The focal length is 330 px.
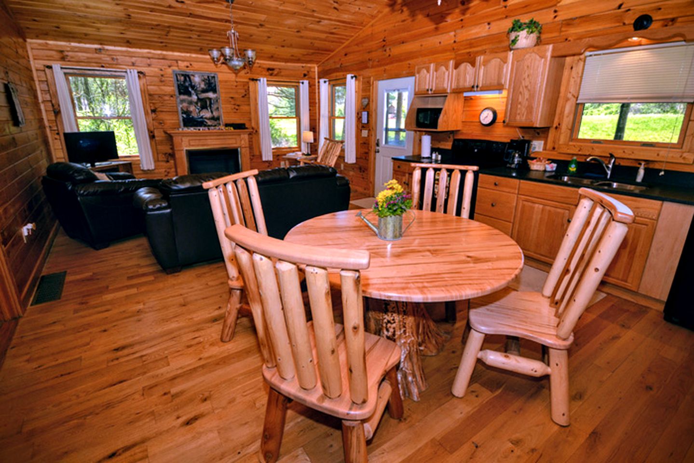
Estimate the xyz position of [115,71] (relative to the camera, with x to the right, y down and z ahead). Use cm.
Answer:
(-383, -265, 551)

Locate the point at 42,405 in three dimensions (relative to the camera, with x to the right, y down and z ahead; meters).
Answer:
(-1.50, 0.86, 1.64)

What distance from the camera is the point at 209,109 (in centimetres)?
641

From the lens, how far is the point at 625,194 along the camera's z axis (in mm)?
2508

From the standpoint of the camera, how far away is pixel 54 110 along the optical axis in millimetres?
5254

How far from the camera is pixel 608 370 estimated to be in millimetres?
1901

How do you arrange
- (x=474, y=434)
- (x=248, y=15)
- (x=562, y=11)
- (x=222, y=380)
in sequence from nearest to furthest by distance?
1. (x=474, y=434)
2. (x=222, y=380)
3. (x=562, y=11)
4. (x=248, y=15)

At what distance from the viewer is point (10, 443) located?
4.74 feet

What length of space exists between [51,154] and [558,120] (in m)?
7.12

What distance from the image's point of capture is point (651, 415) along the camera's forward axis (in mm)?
1606

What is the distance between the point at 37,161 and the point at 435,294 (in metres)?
5.28

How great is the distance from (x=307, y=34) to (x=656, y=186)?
547 centimetres

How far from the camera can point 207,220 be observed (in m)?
2.99

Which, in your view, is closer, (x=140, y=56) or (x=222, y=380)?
(x=222, y=380)

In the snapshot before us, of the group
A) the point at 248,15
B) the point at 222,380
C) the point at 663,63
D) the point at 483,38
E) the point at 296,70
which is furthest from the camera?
the point at 296,70

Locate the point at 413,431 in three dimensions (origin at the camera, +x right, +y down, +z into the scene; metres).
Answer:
(0.30, 0.91, 1.52)

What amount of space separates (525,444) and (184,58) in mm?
7167

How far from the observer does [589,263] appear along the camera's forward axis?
4.35ft

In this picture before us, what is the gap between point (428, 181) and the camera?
2.42 meters

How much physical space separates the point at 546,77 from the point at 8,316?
475 cm

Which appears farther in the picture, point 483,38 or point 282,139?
point 282,139

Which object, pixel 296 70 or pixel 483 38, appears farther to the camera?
pixel 296 70

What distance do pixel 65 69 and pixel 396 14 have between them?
5.23 m
